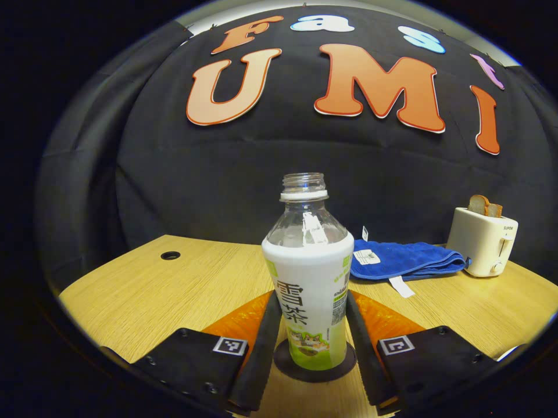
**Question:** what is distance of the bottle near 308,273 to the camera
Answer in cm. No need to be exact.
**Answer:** 9 cm

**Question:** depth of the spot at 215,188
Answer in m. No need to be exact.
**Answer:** 0.49 m

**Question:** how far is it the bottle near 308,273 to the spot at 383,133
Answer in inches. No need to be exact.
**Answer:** 17 in

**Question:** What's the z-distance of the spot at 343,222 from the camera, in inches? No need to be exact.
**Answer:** 18 in

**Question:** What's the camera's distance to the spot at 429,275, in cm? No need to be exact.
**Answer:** 28 cm

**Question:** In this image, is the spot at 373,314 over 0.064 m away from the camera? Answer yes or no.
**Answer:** yes

